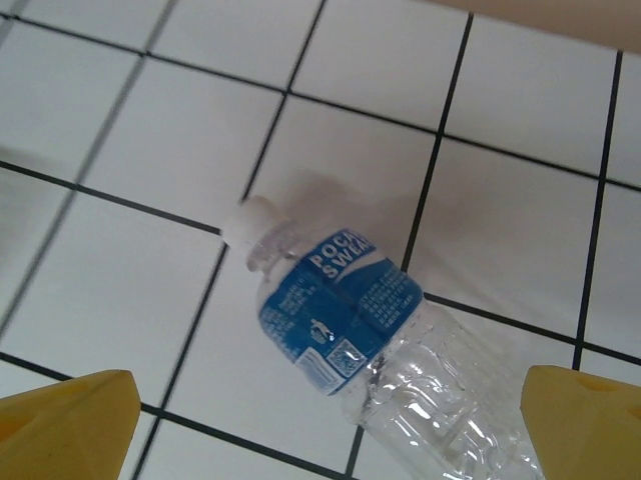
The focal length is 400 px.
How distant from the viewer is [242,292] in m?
0.218

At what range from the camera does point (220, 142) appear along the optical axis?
9.54 inches

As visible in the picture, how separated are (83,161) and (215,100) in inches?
3.50

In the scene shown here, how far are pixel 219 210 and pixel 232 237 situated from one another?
54mm

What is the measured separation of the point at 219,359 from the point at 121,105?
17.2 cm

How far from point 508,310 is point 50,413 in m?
0.209

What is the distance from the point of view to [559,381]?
79mm

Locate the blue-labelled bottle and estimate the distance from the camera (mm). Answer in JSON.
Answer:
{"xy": [341, 320], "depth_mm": 151}

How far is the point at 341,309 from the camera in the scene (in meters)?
0.152

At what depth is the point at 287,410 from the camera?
201 mm

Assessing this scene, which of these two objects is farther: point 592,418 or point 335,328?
point 335,328

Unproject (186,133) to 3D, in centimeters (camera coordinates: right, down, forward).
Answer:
(-8.3, -6.9, 24.4)

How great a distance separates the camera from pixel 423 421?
200mm

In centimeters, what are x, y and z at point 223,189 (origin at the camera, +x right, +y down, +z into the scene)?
(-5.7, -3.2, 23.4)

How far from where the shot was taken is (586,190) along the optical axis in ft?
0.763

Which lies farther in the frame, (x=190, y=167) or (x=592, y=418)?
(x=190, y=167)

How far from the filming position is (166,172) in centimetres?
23.7

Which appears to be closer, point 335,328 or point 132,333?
point 335,328
